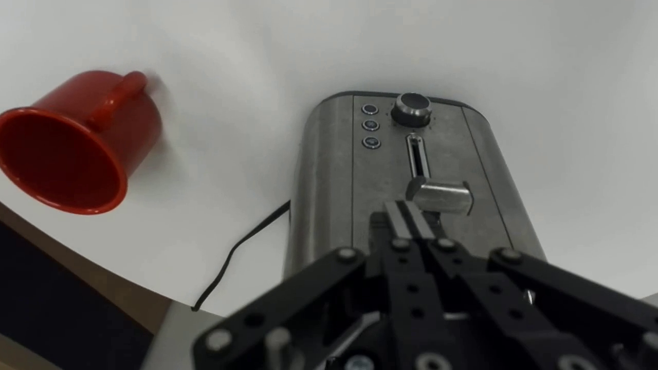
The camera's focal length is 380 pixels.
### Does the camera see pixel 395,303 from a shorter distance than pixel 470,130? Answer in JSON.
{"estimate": true}

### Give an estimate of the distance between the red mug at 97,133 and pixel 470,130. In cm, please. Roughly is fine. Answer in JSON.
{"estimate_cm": 25}

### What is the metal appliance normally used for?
It looks like a toaster, which is used for toasting bread.

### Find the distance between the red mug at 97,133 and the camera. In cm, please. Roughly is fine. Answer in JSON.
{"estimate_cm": 25}

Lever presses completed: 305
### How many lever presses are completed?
305 lever presses

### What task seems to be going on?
The gripper seems to be reaching for the lever on the silver appliance.

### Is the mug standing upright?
No, it's lying on its side.

